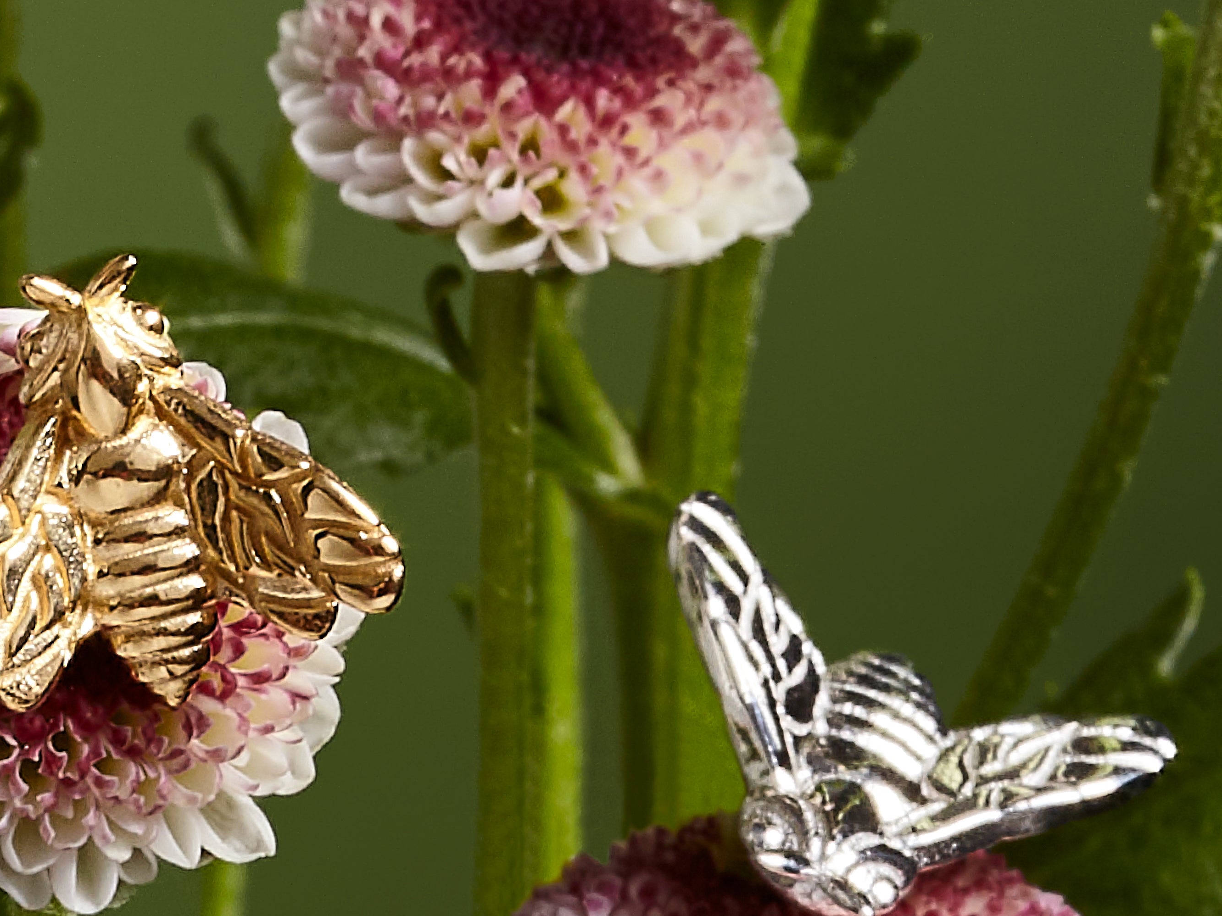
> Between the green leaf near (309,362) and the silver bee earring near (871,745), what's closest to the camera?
The silver bee earring
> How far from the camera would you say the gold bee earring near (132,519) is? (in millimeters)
78 millimeters
